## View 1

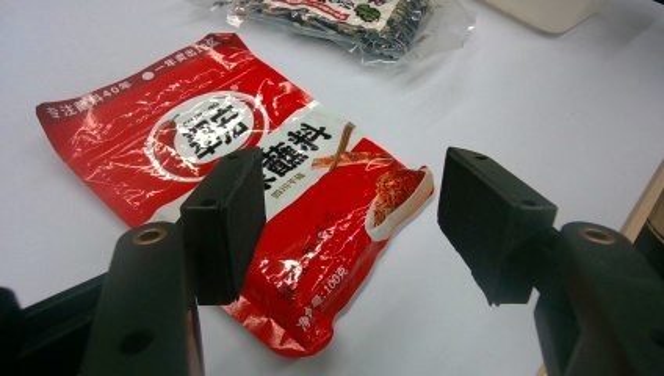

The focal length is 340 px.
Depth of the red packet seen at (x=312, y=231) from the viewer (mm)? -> 180 mm.
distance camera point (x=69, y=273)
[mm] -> 171 mm.
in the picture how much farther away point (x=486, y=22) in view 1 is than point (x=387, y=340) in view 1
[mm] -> 207 mm.
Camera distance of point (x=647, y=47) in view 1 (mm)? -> 379 mm.
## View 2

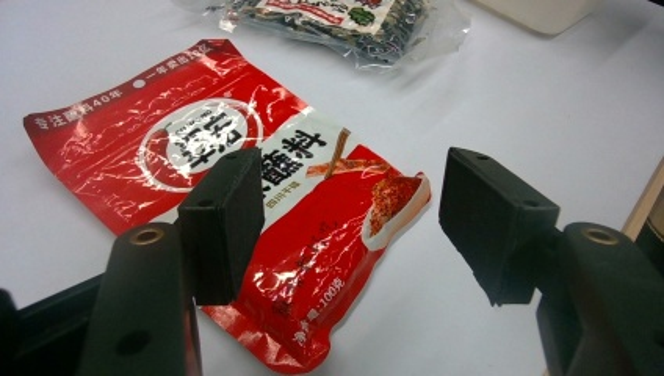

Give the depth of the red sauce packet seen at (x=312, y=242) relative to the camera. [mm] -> 176 mm.
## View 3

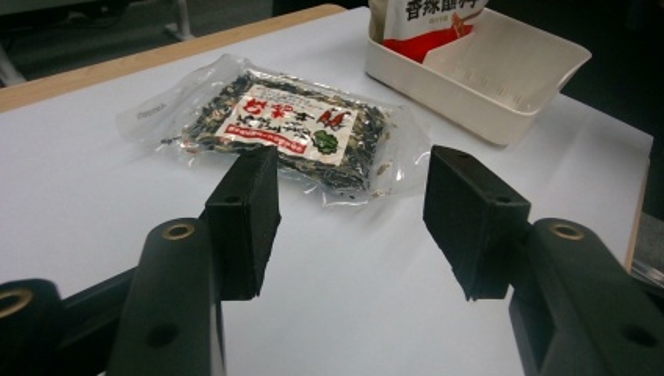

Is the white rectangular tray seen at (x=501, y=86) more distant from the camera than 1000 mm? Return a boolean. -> False
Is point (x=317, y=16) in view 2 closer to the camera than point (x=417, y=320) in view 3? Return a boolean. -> False
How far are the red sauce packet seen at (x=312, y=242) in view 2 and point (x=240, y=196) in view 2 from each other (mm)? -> 93 mm.
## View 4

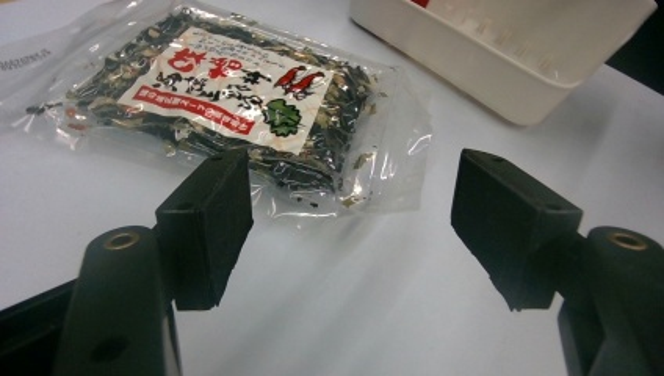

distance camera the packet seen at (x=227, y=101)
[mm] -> 224 mm.
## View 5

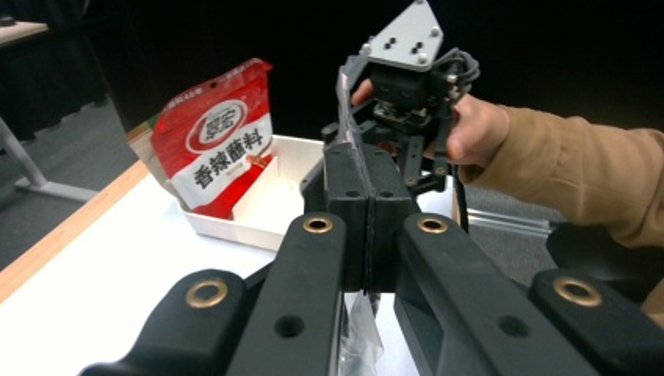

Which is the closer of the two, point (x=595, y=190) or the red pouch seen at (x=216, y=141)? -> Point (x=595, y=190).
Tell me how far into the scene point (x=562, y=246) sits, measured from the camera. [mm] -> 452 mm.
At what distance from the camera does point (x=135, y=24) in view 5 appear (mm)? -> 1193 mm.
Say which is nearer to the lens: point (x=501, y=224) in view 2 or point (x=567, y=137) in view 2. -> Point (x=501, y=224) in view 2.
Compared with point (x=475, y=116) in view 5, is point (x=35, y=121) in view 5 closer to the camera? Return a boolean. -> False
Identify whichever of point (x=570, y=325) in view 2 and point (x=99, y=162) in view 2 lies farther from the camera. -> Point (x=99, y=162) in view 2.
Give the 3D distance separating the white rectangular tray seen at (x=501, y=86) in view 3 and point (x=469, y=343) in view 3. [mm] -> 371 mm.
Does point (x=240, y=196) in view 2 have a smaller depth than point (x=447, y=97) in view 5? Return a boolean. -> True
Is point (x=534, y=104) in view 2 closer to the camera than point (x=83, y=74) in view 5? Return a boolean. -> True
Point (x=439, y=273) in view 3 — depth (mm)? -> 264 mm.
